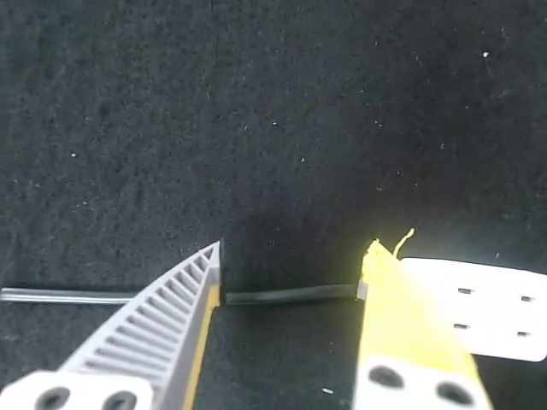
From this vantage point, how far off is the spot at pixel (75, 45)? Use mm. -> approx. 147 mm
Can you estimate how far the white outlet block at pixel (487, 312) is from the spot at pixel (531, 228)? Use mm. -> approx. 47 mm
If I'm looking through this camera, how far away is the white outlet block at pixel (487, 312)? Use mm. -> approx. 132 mm
Tell me the distance between the spot at pixel (75, 45) and the spot at pixel (311, 359). Use mm. -> approx. 147 mm
depth from camera for the spot at pixel (319, 305)
Use mm. -> approx. 147 mm
